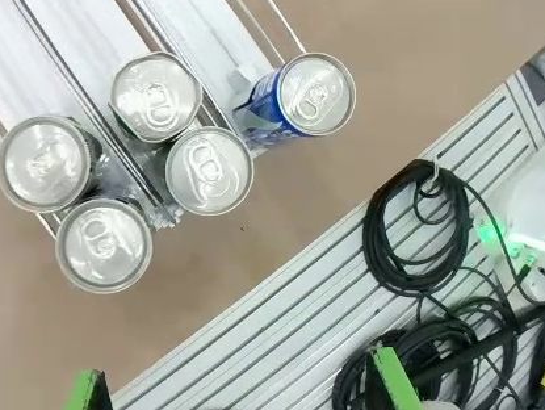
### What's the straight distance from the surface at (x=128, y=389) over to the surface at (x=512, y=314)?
Between the surface at (x=128, y=389) and the surface at (x=512, y=314), the distance is 604 mm.

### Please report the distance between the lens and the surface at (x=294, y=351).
The distance from the camera to the surface at (x=294, y=351) is 612 mm.

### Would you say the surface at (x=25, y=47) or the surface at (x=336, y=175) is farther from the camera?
Of the surface at (x=25, y=47) and the surface at (x=336, y=175), the one farther from the camera is the surface at (x=336, y=175).

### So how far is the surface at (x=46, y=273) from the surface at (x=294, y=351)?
The straight-line distance between the surface at (x=46, y=273) and the surface at (x=294, y=351) is 353 mm.

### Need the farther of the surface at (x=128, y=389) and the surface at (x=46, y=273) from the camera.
Given the surface at (x=128, y=389) and the surface at (x=46, y=273), the farther one from the lens is the surface at (x=128, y=389).

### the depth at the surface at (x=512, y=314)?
The camera's distance to the surface at (x=512, y=314) comes out to 705 mm.

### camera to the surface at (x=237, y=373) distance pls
Measured from the camera, the surface at (x=237, y=373) is 590 mm away.

